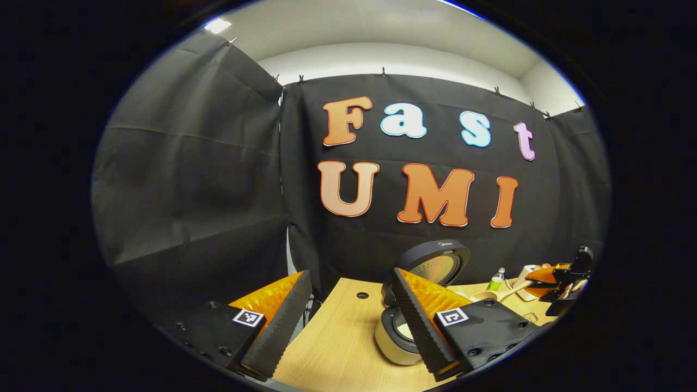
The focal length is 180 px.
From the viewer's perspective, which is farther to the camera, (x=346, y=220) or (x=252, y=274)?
(x=346, y=220)

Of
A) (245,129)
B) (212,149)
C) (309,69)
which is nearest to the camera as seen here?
(212,149)

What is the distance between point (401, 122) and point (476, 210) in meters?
0.650

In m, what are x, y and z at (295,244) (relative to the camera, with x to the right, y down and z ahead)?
(-0.333, 0.338, 1.032)

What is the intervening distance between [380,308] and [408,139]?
36.10 inches

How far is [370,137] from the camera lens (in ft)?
2.794

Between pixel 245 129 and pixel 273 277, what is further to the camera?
pixel 273 277

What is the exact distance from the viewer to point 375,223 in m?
0.870

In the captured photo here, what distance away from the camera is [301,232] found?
3.400 feet

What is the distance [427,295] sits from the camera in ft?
0.314

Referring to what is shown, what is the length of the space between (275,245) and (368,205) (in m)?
0.578

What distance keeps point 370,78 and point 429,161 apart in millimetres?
688

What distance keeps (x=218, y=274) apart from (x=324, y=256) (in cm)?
68.1

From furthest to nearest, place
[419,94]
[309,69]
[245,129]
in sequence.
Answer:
[309,69], [419,94], [245,129]

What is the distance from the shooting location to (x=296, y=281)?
12.6 cm

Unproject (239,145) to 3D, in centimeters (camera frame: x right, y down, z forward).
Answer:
(-49.3, -26.6, 64.8)

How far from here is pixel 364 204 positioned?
879 millimetres

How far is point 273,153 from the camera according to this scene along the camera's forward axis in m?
0.912

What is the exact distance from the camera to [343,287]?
2.560ft

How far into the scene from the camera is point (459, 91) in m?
0.694

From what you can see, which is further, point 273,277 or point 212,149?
point 273,277

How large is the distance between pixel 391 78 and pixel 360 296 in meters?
1.371

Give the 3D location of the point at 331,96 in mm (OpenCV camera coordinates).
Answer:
(-101, -704, 897)
